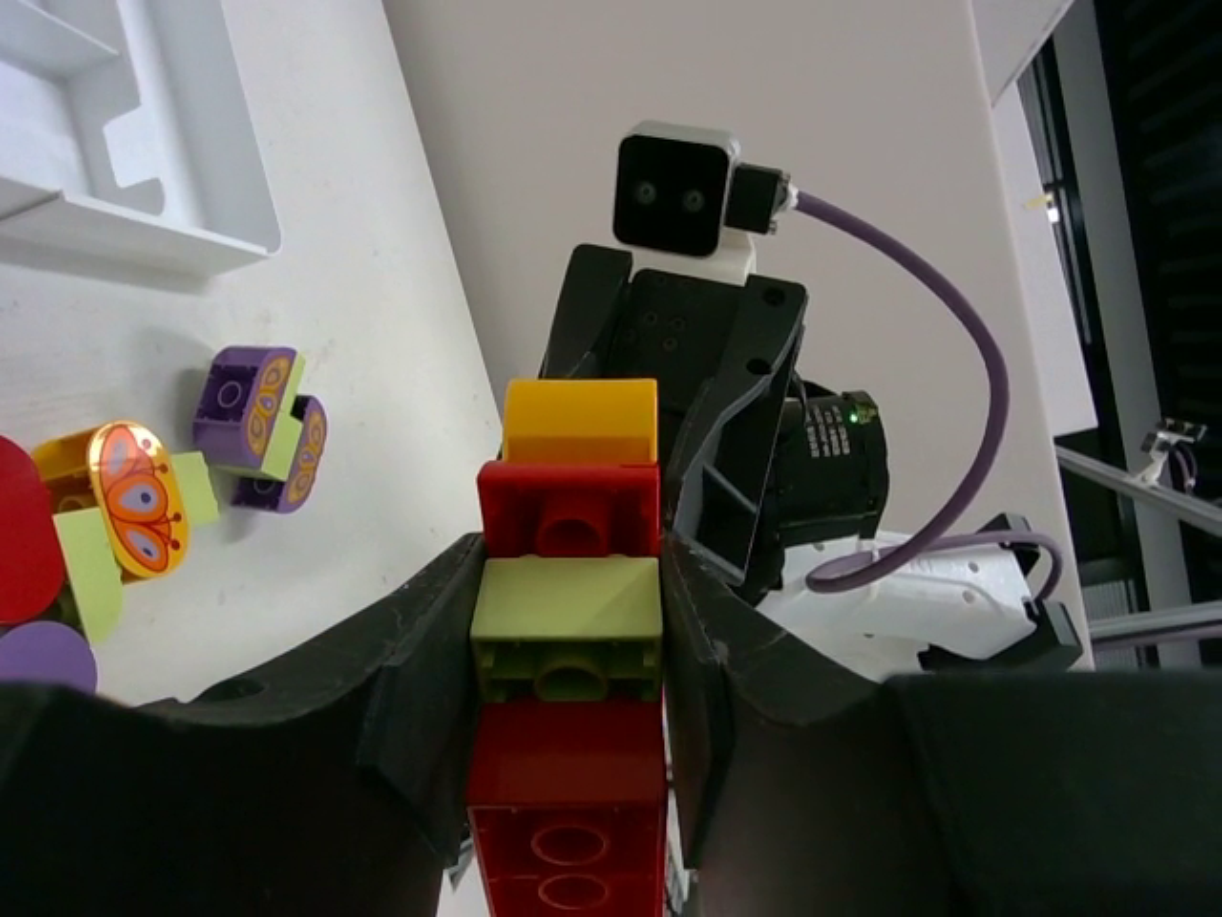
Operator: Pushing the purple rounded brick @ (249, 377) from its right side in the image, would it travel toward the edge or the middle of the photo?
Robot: The edge
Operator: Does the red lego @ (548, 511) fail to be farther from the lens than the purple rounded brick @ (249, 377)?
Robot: Yes
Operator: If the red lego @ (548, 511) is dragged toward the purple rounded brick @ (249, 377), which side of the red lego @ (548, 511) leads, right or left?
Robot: Left
